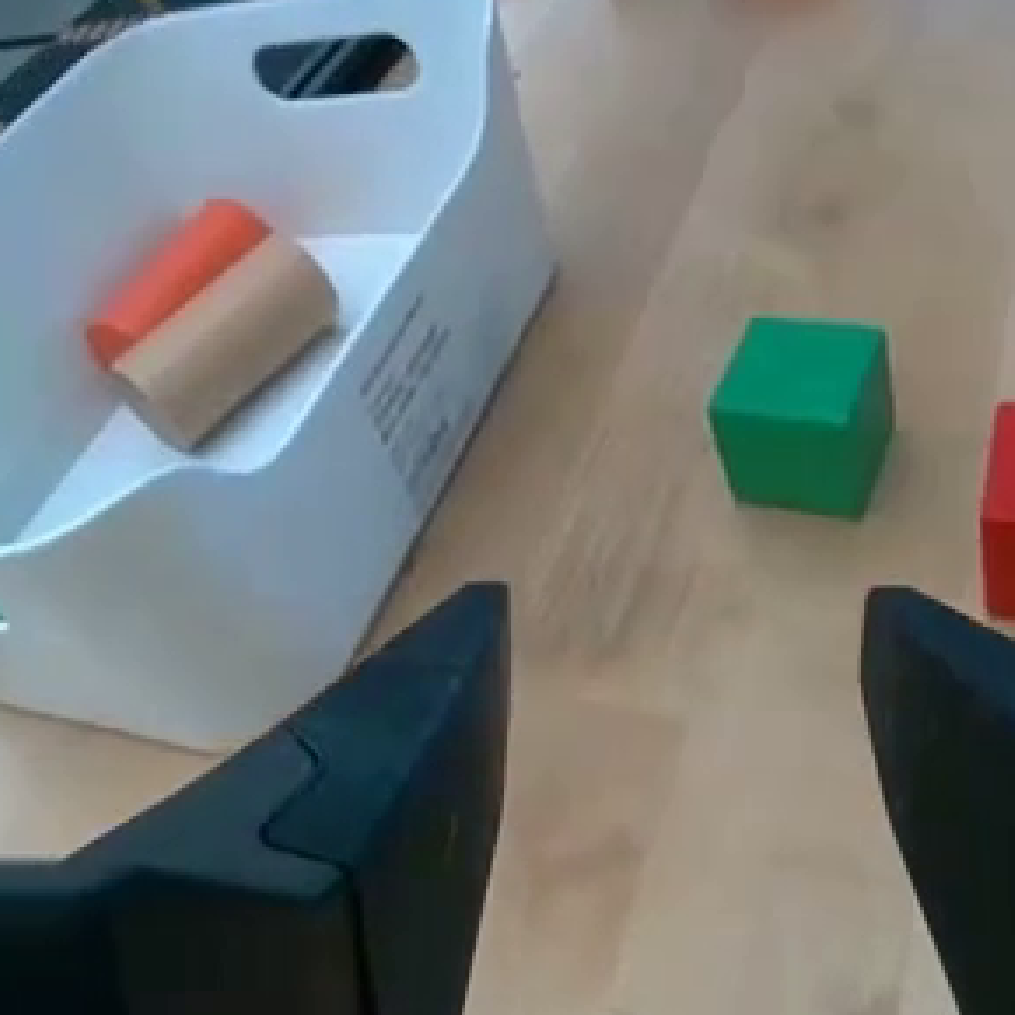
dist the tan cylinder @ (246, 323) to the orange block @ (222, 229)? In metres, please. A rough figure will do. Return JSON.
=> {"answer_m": 0.05}
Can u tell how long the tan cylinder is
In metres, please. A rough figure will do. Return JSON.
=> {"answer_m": 0.07}
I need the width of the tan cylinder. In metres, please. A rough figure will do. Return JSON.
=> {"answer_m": 0.03}
